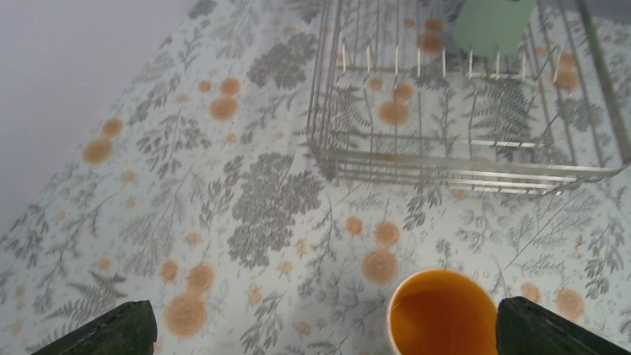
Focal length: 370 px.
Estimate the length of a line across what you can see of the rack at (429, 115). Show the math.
Real size ≈ 35.0 cm
Edge pixels: (311, 90), (613, 90)
Size in the image = 613 - 311 = 302 px
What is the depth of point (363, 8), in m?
0.598
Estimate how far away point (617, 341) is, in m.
0.366
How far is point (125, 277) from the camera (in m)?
0.418
